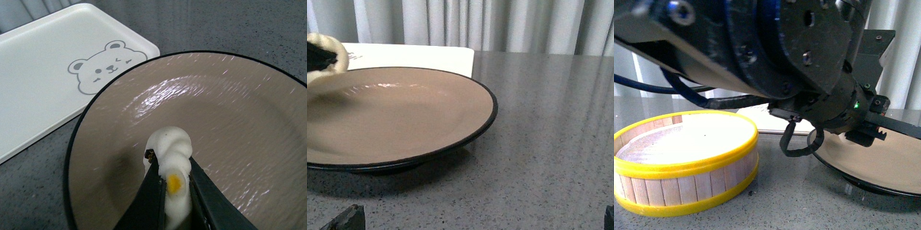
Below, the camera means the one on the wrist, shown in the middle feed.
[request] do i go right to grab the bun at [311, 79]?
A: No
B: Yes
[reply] A
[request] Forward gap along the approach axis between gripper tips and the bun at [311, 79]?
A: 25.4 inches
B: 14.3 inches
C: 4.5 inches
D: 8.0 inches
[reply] D
